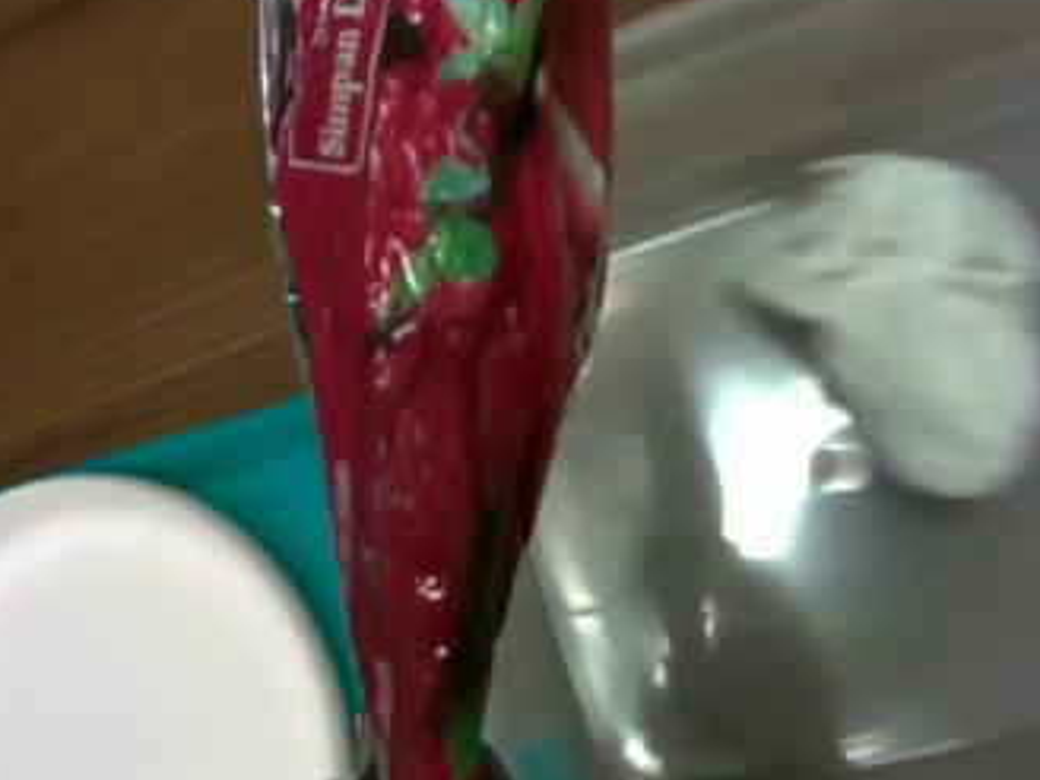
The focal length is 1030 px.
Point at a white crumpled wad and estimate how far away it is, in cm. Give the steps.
Location: (902, 328)
Endpoints: (832, 388), (1035, 226)
Apparent span = √((1035 − 832)² + (388 − 226)²) = 260 px
Real span ≈ 7.0 cm
Distance from the camera = focal length × real span / apparent span = 1030 × 7.0 / 260 = 27.7 cm
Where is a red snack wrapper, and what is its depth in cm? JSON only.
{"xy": [442, 328], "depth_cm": 6.8}
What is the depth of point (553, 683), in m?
0.297
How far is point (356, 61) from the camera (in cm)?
6.7
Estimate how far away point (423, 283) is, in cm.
6.7
